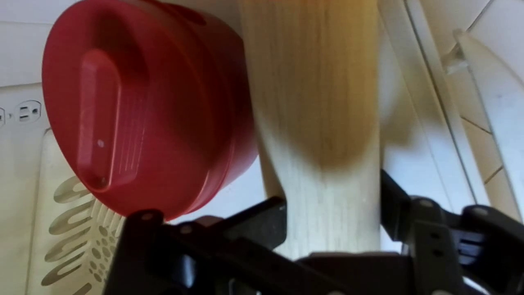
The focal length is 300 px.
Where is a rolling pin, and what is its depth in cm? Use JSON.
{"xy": [310, 37], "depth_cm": 11.1}
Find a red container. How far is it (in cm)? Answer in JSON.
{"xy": [144, 75], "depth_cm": 14.0}
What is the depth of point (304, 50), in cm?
11.3
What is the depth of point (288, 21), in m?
0.112
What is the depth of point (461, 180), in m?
0.153
